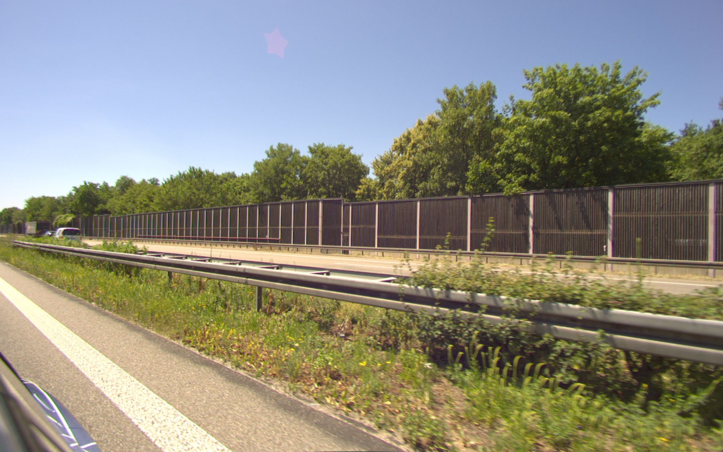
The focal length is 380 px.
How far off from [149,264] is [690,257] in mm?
22639

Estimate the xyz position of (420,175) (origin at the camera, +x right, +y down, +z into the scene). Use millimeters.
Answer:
(4938, -3656, 28852)

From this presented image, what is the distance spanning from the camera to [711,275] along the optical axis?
17.0 meters

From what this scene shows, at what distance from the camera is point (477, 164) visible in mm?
25082

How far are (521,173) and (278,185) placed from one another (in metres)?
26.6

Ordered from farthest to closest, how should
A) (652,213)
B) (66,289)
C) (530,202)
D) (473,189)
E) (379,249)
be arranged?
(379,249) > (473,189) > (530,202) > (652,213) > (66,289)

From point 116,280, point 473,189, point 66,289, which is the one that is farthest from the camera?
point 473,189

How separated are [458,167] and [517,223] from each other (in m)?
6.10

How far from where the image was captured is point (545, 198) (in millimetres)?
22166

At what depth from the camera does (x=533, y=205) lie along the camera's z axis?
22593mm

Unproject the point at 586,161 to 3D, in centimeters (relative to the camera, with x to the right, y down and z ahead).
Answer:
(1335, -355, 2176)

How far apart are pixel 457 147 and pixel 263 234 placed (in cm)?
2244

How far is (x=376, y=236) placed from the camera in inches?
1202

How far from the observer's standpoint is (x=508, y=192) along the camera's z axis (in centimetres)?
2311

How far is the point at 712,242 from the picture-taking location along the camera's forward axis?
17.3m

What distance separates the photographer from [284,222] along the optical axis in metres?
37.5

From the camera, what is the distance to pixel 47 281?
35.1 feet

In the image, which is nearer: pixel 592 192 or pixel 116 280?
pixel 116 280

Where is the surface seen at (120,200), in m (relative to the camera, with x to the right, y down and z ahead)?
(-48.87, -4.88, 77.91)

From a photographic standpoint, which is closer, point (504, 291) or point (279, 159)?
point (504, 291)

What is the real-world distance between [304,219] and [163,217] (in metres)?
32.9

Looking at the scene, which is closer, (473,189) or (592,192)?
(592,192)

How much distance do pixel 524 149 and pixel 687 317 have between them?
76.7 ft
